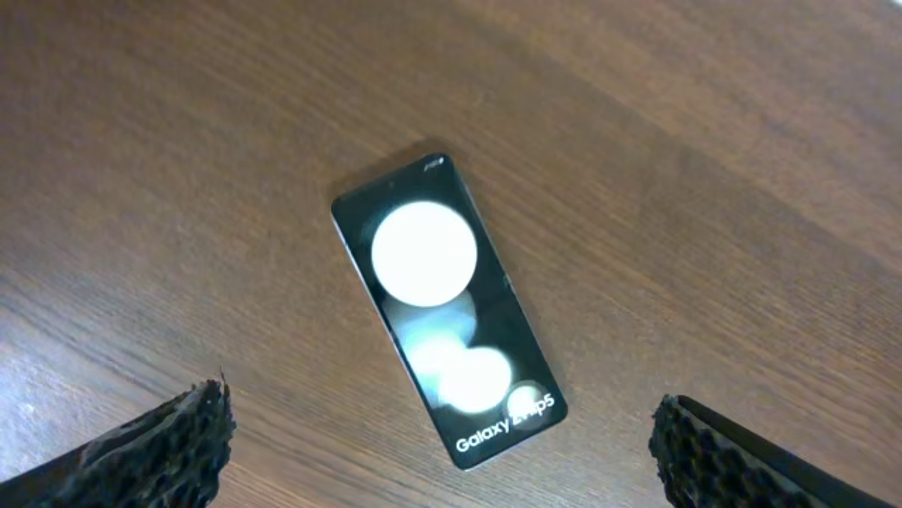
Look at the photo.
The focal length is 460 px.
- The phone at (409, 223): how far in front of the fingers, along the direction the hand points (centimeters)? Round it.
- 16 centimeters.
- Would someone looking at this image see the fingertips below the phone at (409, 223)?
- Yes.
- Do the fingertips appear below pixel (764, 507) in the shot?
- No.
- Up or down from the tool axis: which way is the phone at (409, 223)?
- Down.
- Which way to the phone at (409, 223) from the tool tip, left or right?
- Left.
